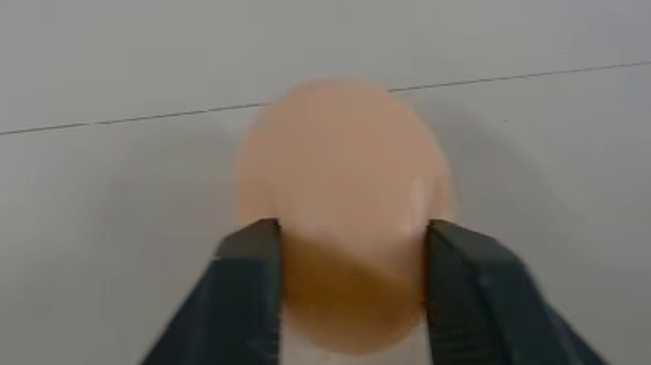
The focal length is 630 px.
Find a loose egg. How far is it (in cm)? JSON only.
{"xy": [345, 202], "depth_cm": 9.0}
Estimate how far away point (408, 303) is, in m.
0.092
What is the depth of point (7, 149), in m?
0.138
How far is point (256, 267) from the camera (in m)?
0.075
